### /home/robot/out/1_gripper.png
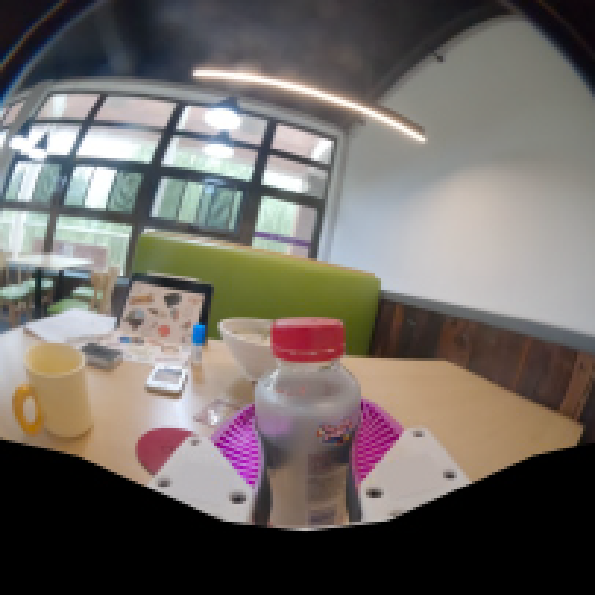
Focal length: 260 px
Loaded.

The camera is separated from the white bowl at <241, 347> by 0.40 m.
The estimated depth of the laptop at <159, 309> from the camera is 0.58 m.
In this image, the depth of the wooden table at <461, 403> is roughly 0.46 m.
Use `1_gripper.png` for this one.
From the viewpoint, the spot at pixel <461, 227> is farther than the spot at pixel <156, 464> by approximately 0.96 m.
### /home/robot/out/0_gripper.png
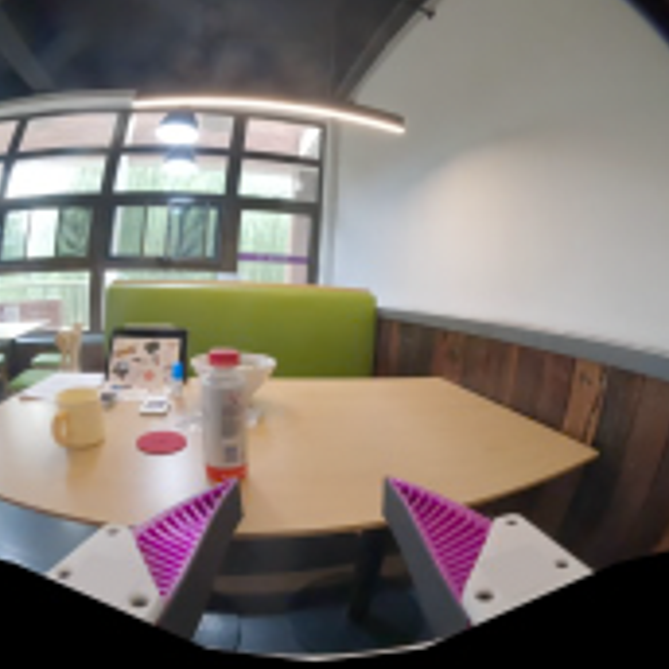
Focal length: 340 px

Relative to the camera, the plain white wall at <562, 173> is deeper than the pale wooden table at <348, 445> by 0.28 m.
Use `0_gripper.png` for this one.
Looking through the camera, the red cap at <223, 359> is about 0.40 m away.
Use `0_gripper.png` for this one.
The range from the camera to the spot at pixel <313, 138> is 3.33 m.
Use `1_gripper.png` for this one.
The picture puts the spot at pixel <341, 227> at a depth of 2.78 m.
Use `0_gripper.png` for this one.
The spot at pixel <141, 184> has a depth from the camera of 2.75 m.
